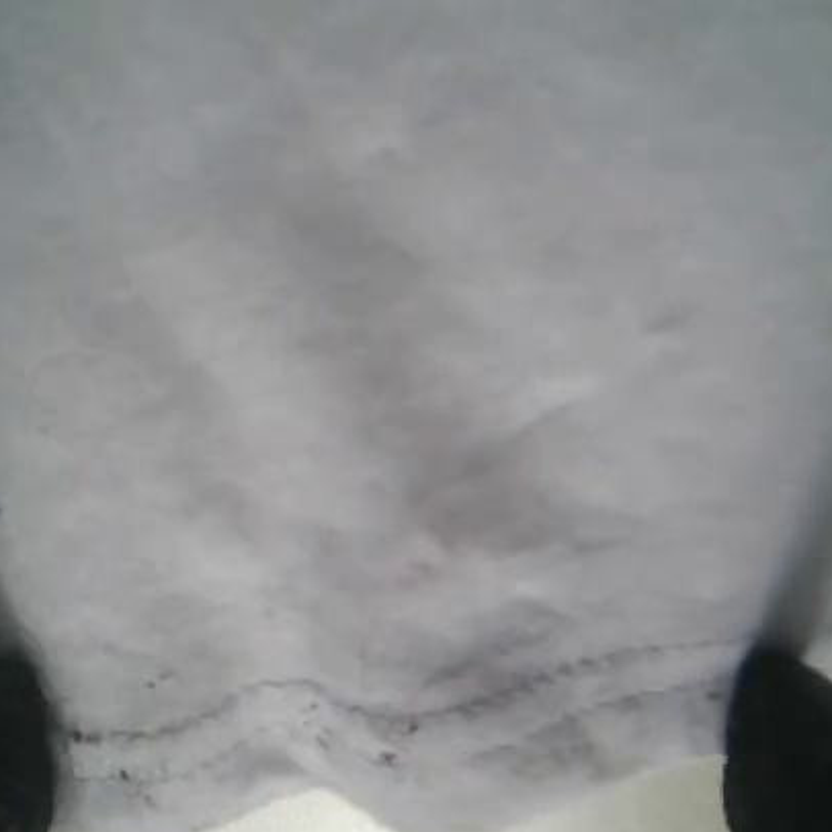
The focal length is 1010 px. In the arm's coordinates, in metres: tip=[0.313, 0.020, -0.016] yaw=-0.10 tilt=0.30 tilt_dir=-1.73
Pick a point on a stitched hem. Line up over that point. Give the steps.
Stitched hem: at (386, 738)
Where the gripper would land: (395, 735)
Offset right in the picture ≈ -0.001 m
Offset up in the picture ≈ 0.001 m
Picture right, in the arm's axes = (cos(yaw), sin(yaw)) = (cos(-0.10), sin(-0.10)) = (0.995, -0.100)
Picture up, in the arm's axes = (-sin(yaw), cos(yaw)) = (0.100, 0.995)
Move = offset right × picture right + offset up × picture up = -0.001 × (0.995, -0.100) + 0.001 × (0.100, 0.995) = (-0.001, 0.001) m
Target = tip + move = (0.313, 0.020) + (-0.001, 0.001) = (0.312, 0.021) m
Distance to move = √((-0.001)² + 0.001²) = 0.001 m
Lined up already (within 0.02 m)? 0.001 < 0.02, so yes
